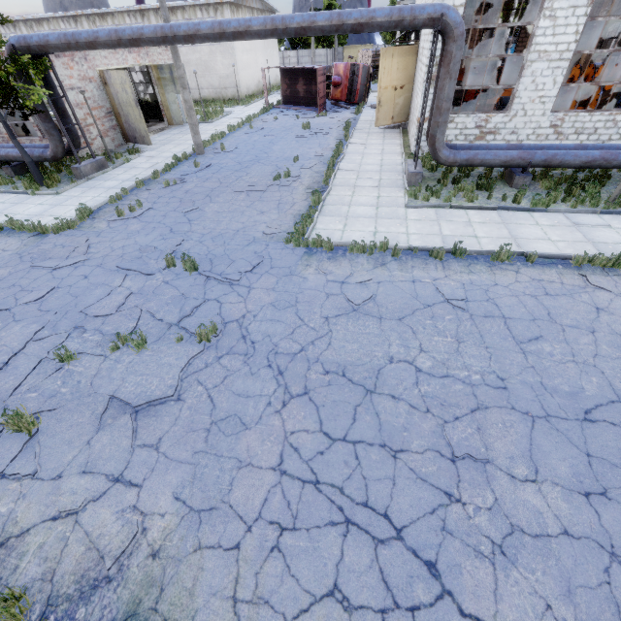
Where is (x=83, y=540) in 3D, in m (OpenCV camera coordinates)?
(-2.86, 2.91, 3.92)

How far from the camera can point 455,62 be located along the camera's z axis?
10008 mm

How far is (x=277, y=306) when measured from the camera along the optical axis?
23.9 ft

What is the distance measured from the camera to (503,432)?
4.75 meters

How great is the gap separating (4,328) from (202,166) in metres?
12.2

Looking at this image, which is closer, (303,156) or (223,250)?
(223,250)

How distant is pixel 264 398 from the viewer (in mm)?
5391

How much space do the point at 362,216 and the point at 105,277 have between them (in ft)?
26.6

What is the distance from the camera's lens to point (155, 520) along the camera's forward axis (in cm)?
406

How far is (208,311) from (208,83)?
124ft

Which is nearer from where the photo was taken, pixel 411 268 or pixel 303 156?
pixel 411 268

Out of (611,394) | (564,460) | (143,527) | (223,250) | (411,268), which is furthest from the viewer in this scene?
(223,250)

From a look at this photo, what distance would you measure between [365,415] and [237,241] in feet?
22.8

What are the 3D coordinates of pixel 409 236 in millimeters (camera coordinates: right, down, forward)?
(3058, -2282, 9547)

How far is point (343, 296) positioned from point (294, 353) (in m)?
2.08

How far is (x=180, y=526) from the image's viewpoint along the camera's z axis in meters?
4.00

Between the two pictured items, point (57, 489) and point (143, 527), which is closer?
point (143, 527)

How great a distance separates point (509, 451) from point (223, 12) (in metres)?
41.6

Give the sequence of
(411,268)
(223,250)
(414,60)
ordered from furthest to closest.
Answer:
1. (414,60)
2. (223,250)
3. (411,268)

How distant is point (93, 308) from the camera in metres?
7.48

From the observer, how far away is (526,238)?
9141mm

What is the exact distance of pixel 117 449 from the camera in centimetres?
479

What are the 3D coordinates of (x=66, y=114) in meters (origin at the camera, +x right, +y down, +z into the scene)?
(-11.65, -9.38, 14.83)
